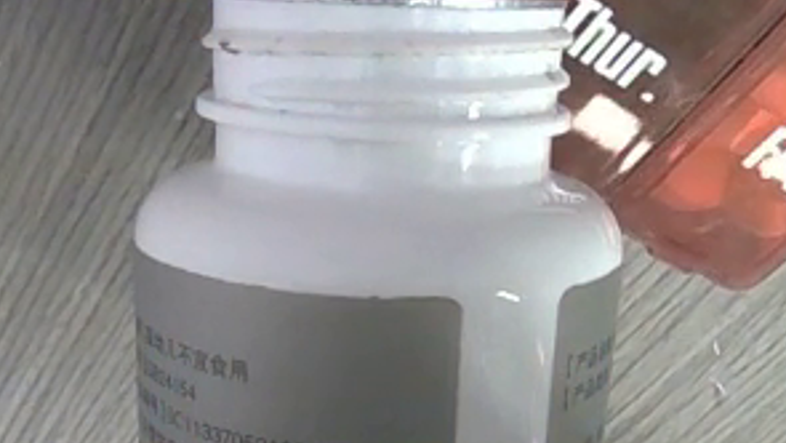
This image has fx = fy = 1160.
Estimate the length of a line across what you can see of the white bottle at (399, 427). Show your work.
True size ≈ 4.4 cm
Edge pixels: (143, 414), (598, 438)
Size in pixels = √((598 - 143)² + (438 - 414)²) = 456 px
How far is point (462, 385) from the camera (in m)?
0.101
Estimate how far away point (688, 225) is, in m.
0.152
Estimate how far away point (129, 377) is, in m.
0.203
